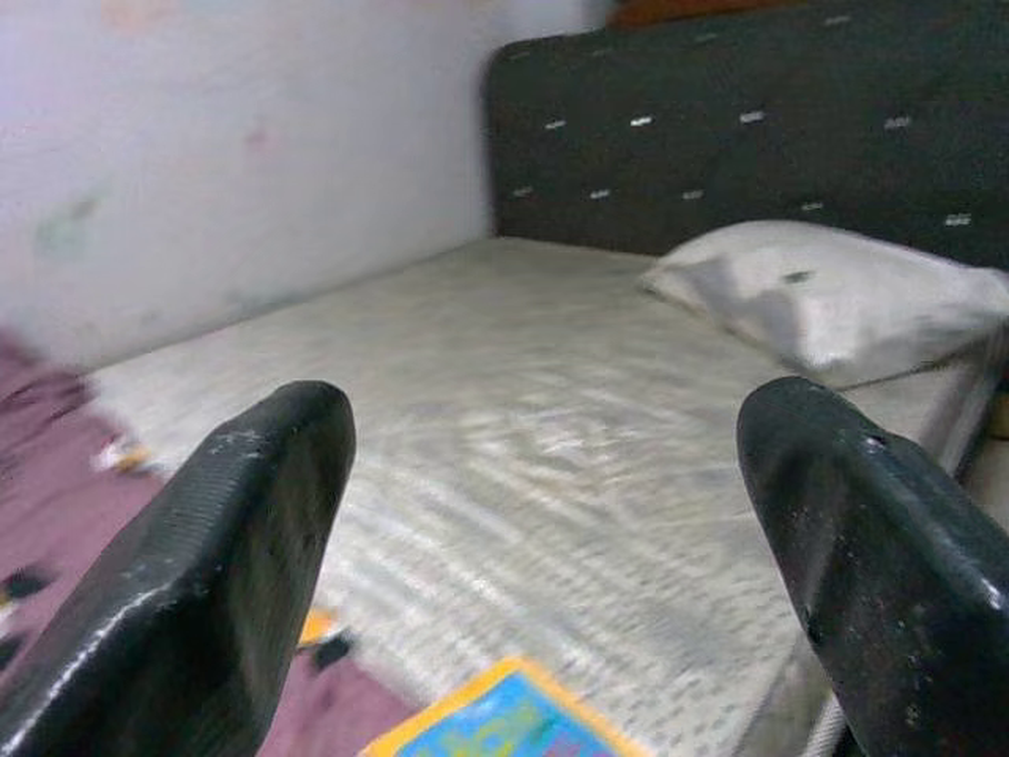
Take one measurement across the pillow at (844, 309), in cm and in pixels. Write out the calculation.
Real size: about 58.5 cm
Endpoints: (658, 262), (969, 342)
Size in the image = sqrt((969 - 658)^2 + (342 - 262)^2) = 321 px
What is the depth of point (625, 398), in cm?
98.0
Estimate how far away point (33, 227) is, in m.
1.150
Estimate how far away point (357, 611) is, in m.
0.625
